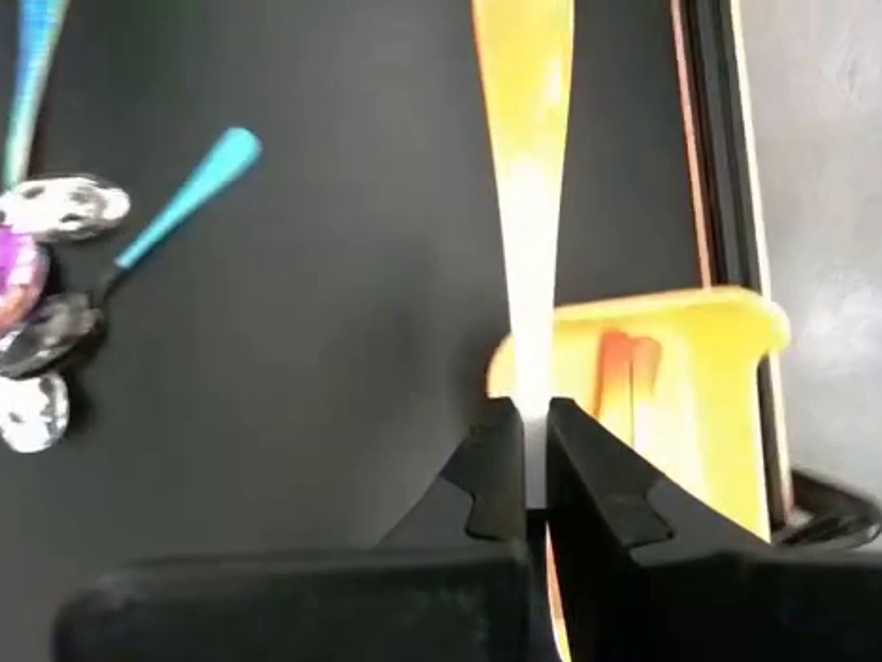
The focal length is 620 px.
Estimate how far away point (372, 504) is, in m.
0.34
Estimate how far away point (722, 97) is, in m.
0.34
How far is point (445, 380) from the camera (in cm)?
34.4
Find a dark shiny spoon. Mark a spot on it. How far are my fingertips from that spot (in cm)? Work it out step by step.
Where the fingertips would meet: at (527, 440), depth: about 10.9 cm
Dark shiny spoon: at (61, 331), depth: about 30.7 cm
Ahead = object depth - fingertip depth = 30.7 - 10.9 = 19.8 cm
Right of the fingertips: about -21.5 cm
Down from the fingertips: about -2.1 cm
Distance = sqrt(ahead^2 + right^2 + down^2) = sqrt(19.8^2 + (-21.5)^2 + (-2.1)^2) = 29.3 cm
